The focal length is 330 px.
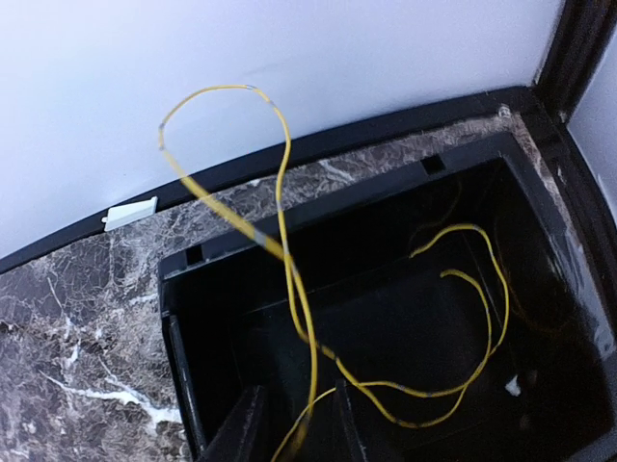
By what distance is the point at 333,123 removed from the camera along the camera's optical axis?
0.24 m

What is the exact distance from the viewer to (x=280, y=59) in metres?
0.17

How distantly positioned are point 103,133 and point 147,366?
162 millimetres

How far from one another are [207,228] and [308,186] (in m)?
0.07

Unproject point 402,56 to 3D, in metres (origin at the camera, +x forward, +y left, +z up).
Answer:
(0.183, -0.065, 0.112)

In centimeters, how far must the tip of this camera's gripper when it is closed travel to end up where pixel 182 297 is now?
7.0

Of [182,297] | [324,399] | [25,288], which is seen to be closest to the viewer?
[182,297]

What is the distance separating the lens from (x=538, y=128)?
194 mm

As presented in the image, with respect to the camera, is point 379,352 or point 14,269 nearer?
point 379,352

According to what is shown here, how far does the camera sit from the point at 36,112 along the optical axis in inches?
6.28

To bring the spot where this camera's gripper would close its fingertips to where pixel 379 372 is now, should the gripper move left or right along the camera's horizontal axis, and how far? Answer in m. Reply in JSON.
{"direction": "right", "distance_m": 0.040}

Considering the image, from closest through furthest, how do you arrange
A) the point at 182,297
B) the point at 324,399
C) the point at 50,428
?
1. the point at 182,297
2. the point at 324,399
3. the point at 50,428

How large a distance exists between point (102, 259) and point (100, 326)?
54mm

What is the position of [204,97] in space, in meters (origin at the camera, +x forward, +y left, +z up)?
(0.192, 0.060, 0.085)

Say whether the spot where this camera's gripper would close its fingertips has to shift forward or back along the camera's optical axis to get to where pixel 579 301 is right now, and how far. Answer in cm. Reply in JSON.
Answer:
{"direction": "back", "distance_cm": 1.9}

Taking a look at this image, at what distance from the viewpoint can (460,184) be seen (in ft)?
0.36

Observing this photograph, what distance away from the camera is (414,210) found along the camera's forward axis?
0.12 metres

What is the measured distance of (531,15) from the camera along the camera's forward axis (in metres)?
0.15

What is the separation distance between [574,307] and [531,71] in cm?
21.8

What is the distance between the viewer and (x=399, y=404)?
5.72 inches

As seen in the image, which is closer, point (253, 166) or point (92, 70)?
point (92, 70)

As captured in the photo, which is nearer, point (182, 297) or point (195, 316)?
point (182, 297)

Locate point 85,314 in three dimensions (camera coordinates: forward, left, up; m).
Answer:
(0.221, 0.171, -0.066)

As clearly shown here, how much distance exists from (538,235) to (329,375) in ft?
0.39

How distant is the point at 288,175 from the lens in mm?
211

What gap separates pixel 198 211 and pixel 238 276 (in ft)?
0.34

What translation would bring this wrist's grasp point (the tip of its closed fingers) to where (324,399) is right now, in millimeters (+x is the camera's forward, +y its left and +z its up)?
(63, -13, -36)
